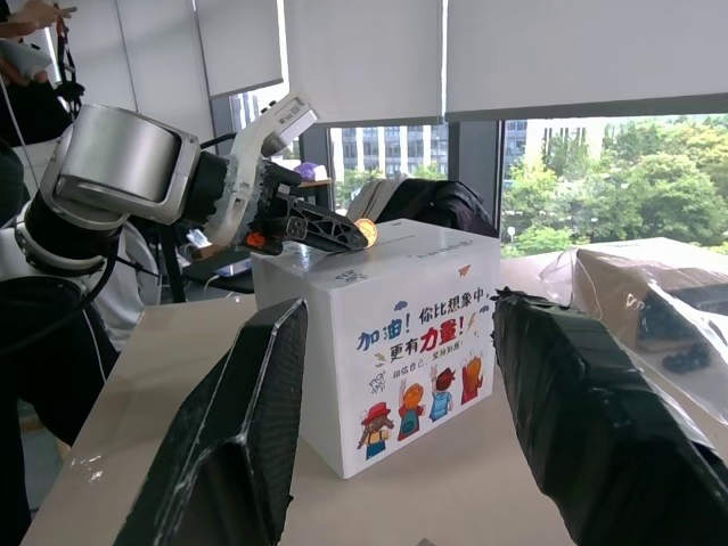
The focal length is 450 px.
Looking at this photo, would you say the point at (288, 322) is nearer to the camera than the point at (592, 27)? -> yes
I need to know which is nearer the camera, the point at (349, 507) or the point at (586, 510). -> point at (586, 510)
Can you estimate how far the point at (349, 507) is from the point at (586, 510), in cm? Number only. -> 25.2
